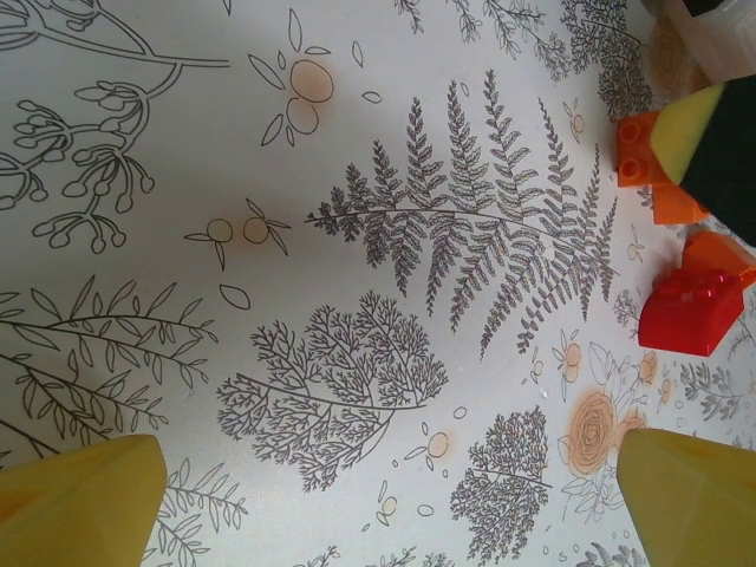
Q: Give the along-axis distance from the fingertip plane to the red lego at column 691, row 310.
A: About 12.4 centimeters, forward only.
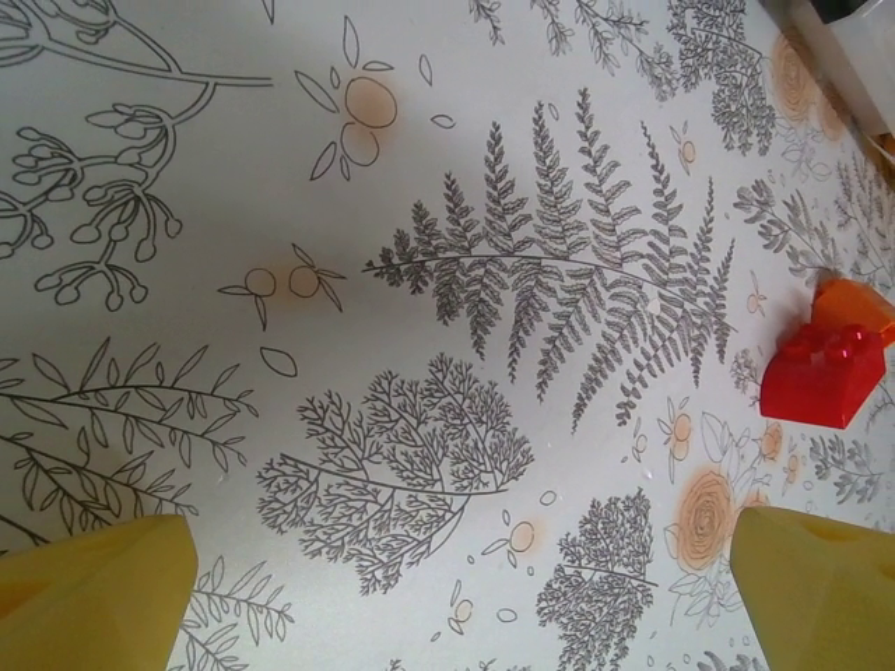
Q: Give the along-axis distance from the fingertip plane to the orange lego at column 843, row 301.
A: About 16.7 centimeters, forward only.
